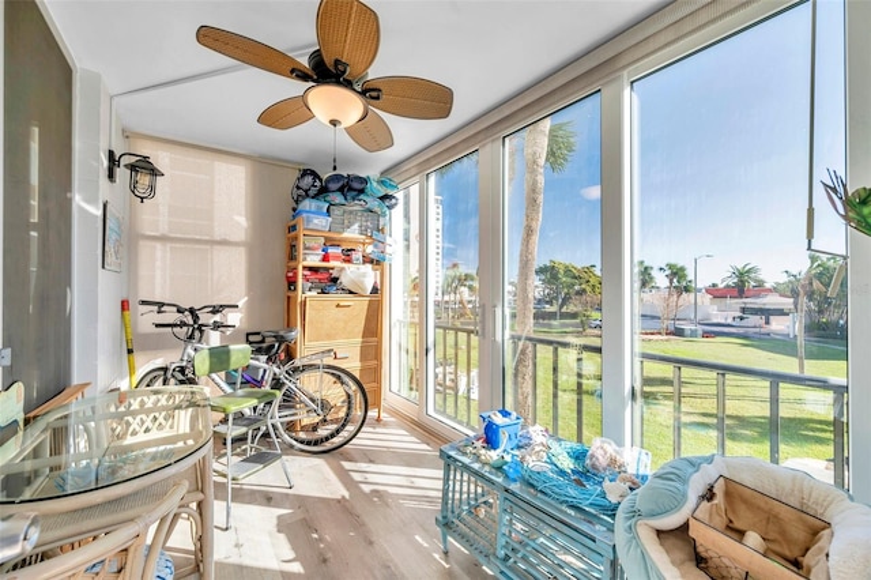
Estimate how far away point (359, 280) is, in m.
3.388
